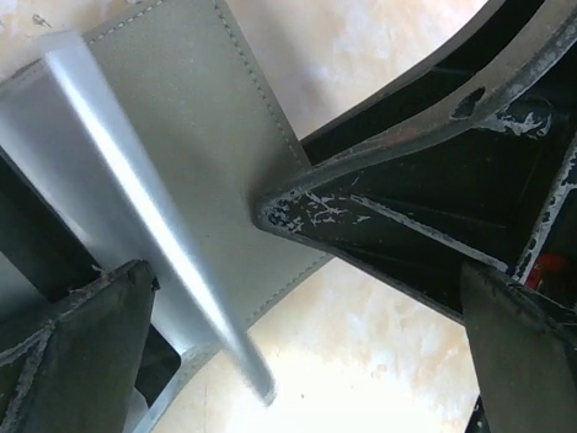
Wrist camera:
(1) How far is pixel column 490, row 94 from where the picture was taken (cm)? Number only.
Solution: 11.0
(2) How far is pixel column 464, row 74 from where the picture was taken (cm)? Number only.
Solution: 15.0
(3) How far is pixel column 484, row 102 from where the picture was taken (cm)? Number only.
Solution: 11.1
